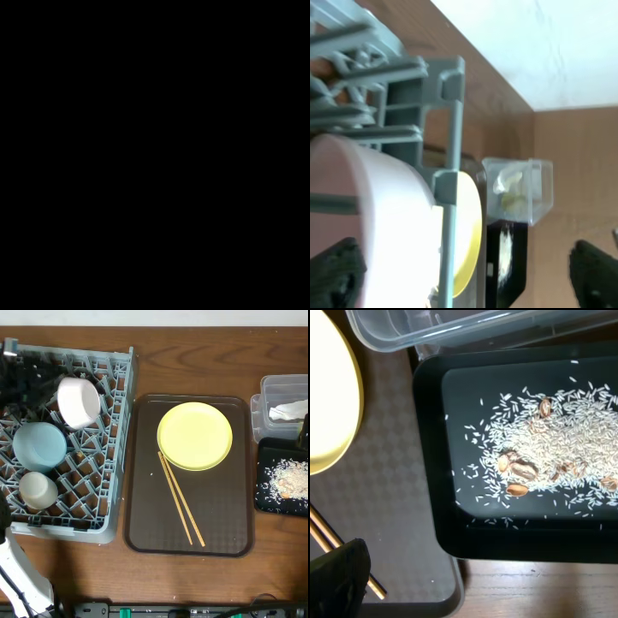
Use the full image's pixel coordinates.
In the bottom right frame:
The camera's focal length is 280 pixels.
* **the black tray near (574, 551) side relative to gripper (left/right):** Right.
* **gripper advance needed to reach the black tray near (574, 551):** 140 millimeters.
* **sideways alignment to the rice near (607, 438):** 93 millimeters right.
